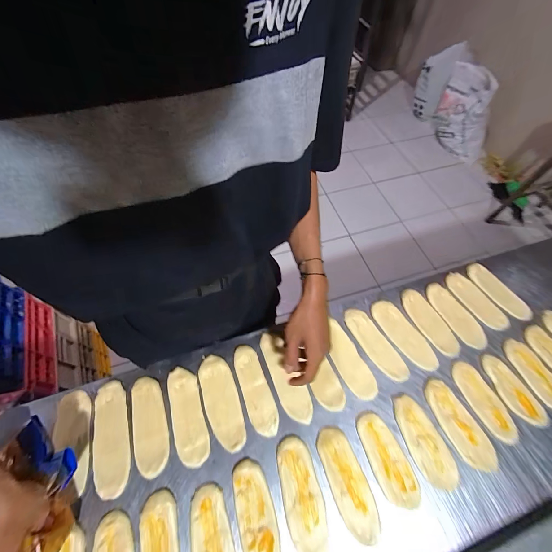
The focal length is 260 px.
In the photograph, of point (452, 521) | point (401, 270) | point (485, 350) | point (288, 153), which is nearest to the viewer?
point (288, 153)

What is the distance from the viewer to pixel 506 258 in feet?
2.19

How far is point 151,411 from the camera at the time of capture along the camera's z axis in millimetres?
481

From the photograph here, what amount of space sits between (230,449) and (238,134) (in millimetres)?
494

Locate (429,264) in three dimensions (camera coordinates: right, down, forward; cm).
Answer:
(100.3, -7.5, 167.9)

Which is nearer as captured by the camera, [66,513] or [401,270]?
[66,513]

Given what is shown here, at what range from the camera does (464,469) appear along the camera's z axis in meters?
0.46

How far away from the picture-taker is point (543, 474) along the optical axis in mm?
461

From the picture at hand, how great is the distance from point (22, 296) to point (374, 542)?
3.918ft

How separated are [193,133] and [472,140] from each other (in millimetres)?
2642

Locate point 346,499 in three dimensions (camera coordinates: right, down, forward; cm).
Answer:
(11.7, 37.3, 42.9)

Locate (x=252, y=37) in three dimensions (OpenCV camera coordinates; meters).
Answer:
(-0.017, -0.171, 0.185)

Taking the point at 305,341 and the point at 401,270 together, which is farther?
the point at 401,270

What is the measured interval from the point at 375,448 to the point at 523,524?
0.25 metres

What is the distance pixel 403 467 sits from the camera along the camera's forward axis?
449mm

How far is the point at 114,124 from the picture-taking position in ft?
0.58

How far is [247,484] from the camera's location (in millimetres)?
435

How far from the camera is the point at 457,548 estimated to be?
1.331ft

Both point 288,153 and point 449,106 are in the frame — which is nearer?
point 288,153

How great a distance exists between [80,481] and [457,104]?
9.254 ft

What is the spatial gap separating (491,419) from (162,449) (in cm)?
61.5

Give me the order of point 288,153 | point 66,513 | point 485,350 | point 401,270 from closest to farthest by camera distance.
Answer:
point 288,153 → point 66,513 → point 485,350 → point 401,270

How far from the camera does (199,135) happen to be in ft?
0.69
